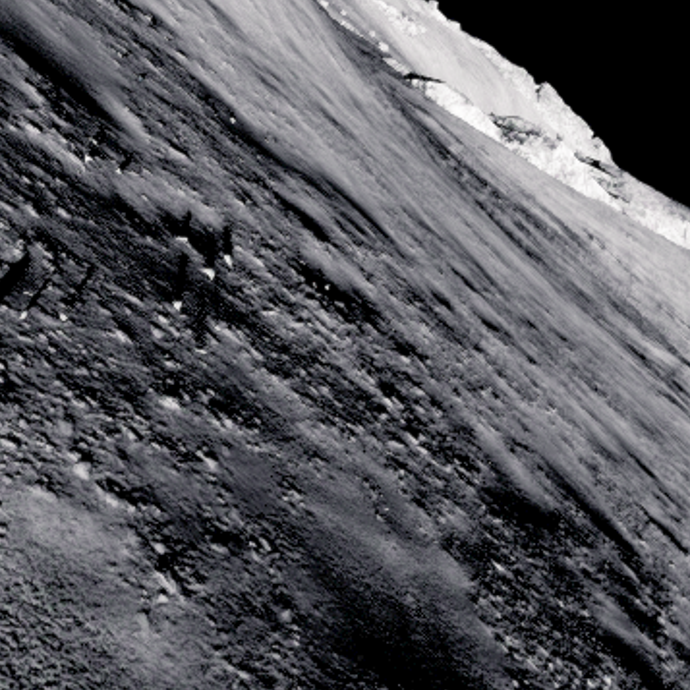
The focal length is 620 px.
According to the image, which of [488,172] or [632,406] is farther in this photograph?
[488,172]

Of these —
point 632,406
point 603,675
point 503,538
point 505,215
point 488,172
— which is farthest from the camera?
point 488,172

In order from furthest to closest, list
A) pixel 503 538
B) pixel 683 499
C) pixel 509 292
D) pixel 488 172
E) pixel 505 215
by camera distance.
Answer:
pixel 488 172 > pixel 505 215 > pixel 509 292 > pixel 683 499 > pixel 503 538

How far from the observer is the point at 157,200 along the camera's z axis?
363 cm

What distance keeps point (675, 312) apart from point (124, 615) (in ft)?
101

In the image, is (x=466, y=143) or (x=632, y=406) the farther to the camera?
(x=466, y=143)

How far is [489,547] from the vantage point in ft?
12.1

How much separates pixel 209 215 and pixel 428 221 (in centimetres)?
656

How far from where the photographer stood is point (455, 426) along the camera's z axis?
479 cm

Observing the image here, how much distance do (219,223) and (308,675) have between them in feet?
9.64

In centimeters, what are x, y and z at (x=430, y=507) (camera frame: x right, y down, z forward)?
(46, 89, 347)

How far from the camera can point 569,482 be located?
604 centimetres

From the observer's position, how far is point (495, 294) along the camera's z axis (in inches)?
402

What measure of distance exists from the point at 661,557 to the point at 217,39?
7874 mm

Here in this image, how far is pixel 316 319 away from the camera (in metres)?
4.19

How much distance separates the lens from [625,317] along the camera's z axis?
21.9m

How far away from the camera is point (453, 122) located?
28396 millimetres

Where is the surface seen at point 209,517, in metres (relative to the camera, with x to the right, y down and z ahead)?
(-0.46, 0.57, 2.04)

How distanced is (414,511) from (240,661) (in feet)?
5.58

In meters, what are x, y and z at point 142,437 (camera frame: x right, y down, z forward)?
(-0.70, 0.31, 2.06)

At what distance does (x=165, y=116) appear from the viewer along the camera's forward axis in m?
4.67

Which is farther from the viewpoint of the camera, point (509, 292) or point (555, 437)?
point (509, 292)

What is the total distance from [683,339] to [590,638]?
2535 cm
